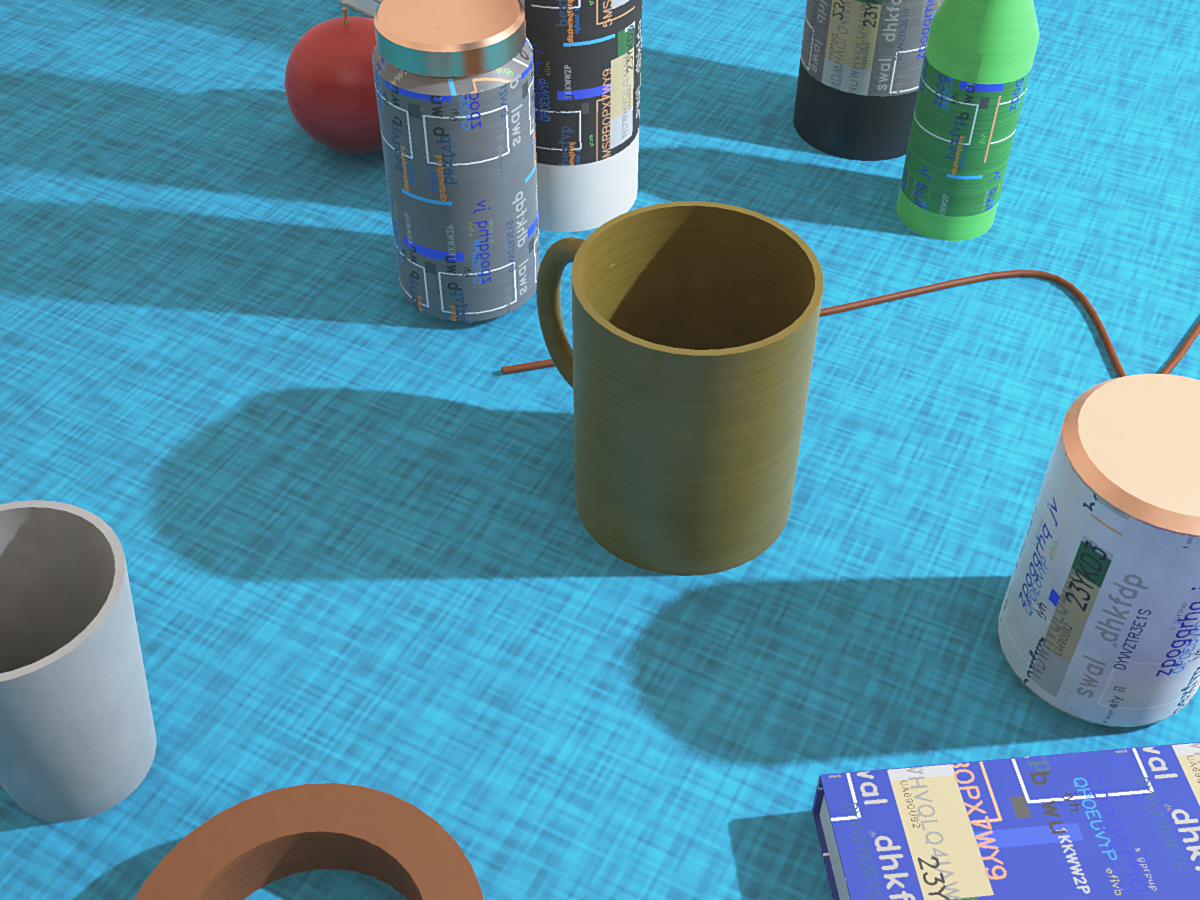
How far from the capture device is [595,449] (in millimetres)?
520

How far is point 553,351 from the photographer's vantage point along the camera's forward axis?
580 millimetres

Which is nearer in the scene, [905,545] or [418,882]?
[418,882]

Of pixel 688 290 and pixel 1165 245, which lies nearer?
pixel 688 290

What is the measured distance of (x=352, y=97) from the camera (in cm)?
71.1

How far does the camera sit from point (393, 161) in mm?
600

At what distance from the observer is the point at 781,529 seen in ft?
1.832

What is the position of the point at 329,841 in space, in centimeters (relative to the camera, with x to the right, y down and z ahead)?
(-8.7, 12.6, 44.1)

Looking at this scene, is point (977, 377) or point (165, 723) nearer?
point (165, 723)

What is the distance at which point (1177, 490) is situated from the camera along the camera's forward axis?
42.6 centimetres

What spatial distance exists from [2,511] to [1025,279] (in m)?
0.480

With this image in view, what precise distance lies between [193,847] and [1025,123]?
59.8cm

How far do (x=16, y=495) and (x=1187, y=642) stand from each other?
17.97 inches

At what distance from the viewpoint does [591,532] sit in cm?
55.7

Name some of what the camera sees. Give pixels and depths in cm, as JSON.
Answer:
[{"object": "mug", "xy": [678, 415], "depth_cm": 48.4}, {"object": "cup", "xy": [81, 689], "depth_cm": 41.7}]

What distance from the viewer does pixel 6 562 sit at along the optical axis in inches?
17.83

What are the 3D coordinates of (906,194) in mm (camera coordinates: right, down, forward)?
(157, -131, 704)

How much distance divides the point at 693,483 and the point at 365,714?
0.479 feet
